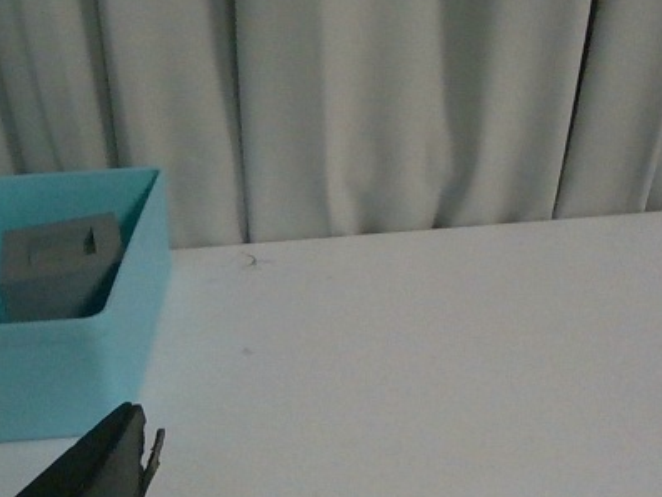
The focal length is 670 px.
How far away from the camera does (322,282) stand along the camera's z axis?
0.634 m

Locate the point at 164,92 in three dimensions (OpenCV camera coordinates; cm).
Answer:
(-14.7, -13.8, 58.8)

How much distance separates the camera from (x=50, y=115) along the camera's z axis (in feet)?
1.928

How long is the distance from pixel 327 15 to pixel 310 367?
0.290 meters

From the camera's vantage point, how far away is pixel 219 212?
0.672 metres

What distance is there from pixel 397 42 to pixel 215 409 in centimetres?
35.3

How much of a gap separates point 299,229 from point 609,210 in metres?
0.341

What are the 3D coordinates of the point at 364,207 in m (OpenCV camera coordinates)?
(0.035, -0.043, 0.698)

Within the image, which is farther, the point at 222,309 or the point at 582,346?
the point at 222,309

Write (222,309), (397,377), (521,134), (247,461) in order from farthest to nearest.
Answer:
(521,134)
(222,309)
(397,377)
(247,461)

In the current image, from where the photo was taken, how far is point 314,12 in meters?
0.551

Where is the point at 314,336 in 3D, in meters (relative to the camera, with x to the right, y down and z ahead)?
(-0.014, 0.074, 0.560)

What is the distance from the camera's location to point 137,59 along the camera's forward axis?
565 mm

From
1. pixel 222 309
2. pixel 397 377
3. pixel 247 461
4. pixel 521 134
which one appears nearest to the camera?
pixel 247 461

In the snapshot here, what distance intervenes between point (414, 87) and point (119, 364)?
363 mm

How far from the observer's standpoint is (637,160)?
0.689 m

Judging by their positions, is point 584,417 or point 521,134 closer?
point 584,417

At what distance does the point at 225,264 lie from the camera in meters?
0.666

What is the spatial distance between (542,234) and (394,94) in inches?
8.83

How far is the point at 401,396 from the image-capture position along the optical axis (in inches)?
19.43

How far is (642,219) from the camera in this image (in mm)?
726

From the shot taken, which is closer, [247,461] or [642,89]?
[247,461]

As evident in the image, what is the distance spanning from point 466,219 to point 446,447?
0.319 m
